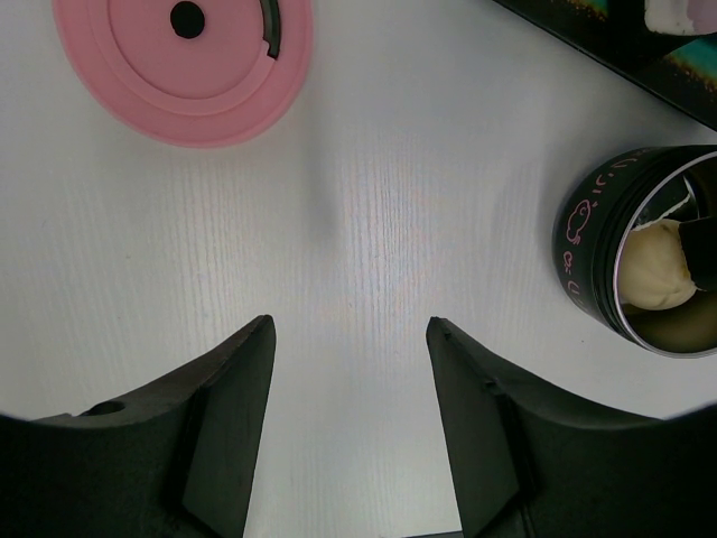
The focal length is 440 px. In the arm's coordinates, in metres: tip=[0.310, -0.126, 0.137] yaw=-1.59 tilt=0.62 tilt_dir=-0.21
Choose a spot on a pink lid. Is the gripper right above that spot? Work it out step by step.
Pink lid: at (203, 73)
Where the gripper would land: (329, 252)
Offset right in the image ≈ -0.065 m
Offset up in the image ≈ 0.098 m
Image right, in the arm's axes = (cos(yaw), sin(yaw)) = (cos(-1.59), sin(-1.59)) = (-0.019, -1.000)
Image up, in the arm's axes = (-sin(yaw), cos(yaw)) = (1.000, -0.019)
Move = offset right × image right + offset up × image up = -0.065 × (-0.019, -1.000) + 0.098 × (1.000, -0.019) = (0.099, 0.063) m
New position = tip + move = (0.310, -0.126) + (0.099, 0.063) = (0.409, -0.063) m
Length of the move = √(0.099² + 0.063²) = 0.117 m
Lined up (within 0.02 m)? 0.117 ≥ 0.02, so no
